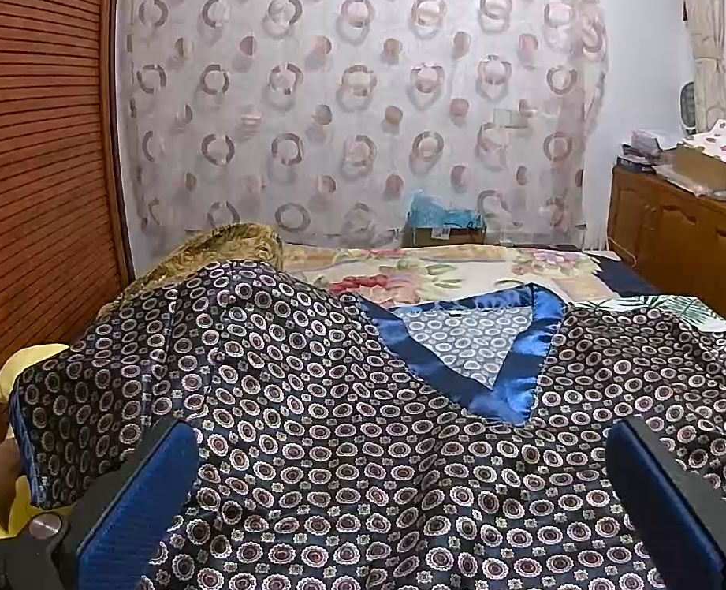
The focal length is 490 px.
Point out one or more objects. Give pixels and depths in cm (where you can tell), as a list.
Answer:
- curtain [363, 90]: 202.0 cm
- pillow [221, 248]
- shirt [412, 508]: 27.8 cm
- bed [491, 263]: 148.7 cm

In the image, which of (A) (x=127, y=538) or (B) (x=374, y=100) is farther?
(B) (x=374, y=100)

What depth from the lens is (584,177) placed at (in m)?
2.16

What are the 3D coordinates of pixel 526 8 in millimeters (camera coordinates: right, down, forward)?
(728, -1312, 1855)

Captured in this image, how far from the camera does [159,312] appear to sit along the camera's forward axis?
0.36 meters

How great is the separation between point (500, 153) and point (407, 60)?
606 mm

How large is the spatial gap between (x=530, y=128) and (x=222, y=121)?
1.41m

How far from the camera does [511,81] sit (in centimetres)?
199.4

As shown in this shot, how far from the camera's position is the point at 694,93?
1766 millimetres

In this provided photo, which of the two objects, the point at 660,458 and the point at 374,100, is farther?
the point at 374,100

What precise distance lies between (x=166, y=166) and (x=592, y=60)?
6.819 ft

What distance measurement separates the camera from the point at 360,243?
89.63 inches

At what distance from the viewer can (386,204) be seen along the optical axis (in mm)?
2212

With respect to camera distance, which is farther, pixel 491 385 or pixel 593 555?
pixel 491 385

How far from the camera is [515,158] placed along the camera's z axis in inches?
83.59

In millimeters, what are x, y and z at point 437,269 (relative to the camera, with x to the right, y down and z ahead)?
(223, -76, 1441)

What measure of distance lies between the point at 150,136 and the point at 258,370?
82.69 inches

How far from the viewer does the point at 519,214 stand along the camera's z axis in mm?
2217
